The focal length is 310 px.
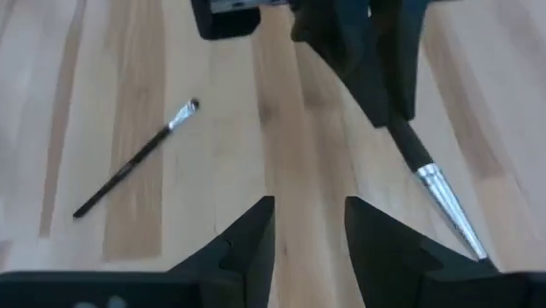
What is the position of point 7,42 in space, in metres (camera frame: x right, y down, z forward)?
(-0.277, -0.116, 0.329)

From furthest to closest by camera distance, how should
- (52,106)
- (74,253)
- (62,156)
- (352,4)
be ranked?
(52,106), (62,156), (74,253), (352,4)

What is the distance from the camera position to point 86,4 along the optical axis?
34.7cm

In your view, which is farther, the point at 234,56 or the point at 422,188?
the point at 234,56

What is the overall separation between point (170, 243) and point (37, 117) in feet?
0.590

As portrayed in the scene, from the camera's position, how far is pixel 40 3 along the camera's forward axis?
1.145 feet

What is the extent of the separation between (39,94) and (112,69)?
71 mm

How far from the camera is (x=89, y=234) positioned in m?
0.253

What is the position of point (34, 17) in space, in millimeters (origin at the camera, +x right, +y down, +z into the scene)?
(-259, -148, 341)

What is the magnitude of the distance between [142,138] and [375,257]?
0.255 meters

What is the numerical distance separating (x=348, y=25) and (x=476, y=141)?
7.77 inches

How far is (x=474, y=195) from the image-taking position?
25.7cm

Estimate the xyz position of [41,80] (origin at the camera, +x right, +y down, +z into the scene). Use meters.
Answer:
(-0.228, -0.073, 0.310)

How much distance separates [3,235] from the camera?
0.833ft

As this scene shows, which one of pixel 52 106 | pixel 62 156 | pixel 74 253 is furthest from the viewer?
pixel 52 106

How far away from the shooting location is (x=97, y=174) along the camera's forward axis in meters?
0.272

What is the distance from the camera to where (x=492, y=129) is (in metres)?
0.280

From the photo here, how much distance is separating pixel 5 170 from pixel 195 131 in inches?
6.57

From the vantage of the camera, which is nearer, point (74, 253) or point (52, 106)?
point (74, 253)

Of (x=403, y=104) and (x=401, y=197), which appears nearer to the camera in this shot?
(x=403, y=104)

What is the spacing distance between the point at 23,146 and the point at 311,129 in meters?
0.260

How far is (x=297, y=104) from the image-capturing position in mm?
294

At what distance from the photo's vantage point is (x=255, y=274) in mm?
67
